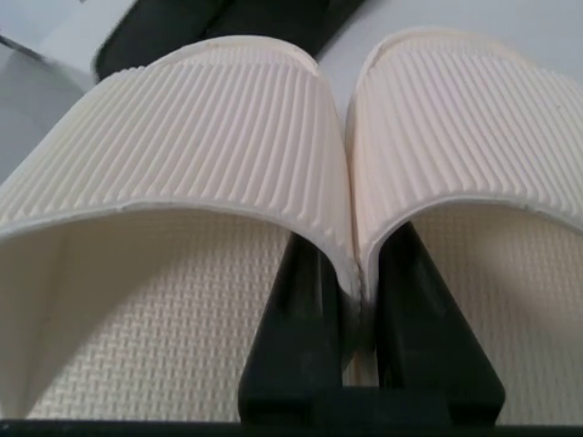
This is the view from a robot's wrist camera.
The distance from the camera to pixel column 507, row 32 is 35.1 centimeters.
The distance from the camera to pixel column 154, row 38 is 37.8 centimeters.
The distance from the camera to pixel column 129, row 57 is 38.5 centimeters.
The distance from the camera to pixel column 160, row 18 is 37.3 centimeters.
The distance from the camera to pixel column 324, row 34 is 39.3 centimeters.
The distance from the camera to pixel column 151, row 49 is 38.1 centimeters.
In the real scene, pixel column 324, row 34 and pixel column 129, row 57 are separated by 18.9 centimeters, point to point.
In camera coordinates, pixel column 327, row 18 has a depth of 40.1 centimeters.
